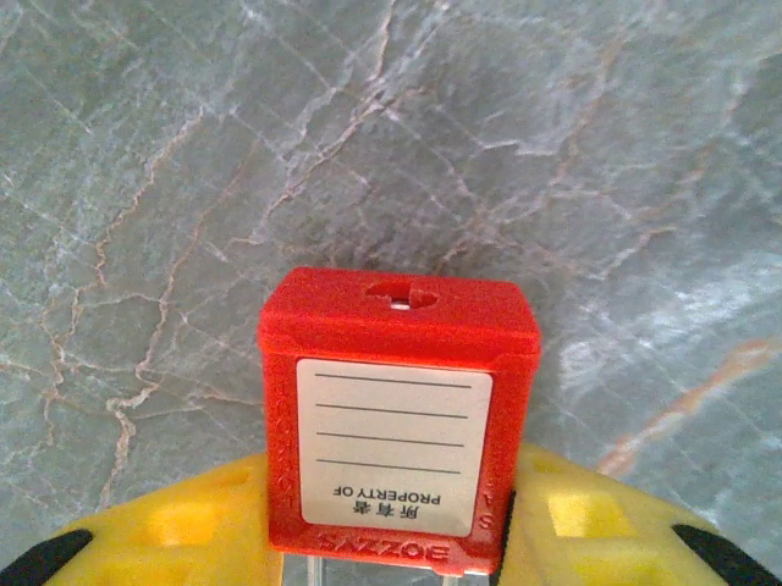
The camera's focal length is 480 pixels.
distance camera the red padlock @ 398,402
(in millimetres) Somewhere near 71 millimetres.
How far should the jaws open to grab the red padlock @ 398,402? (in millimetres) Looks like 39 millimetres.
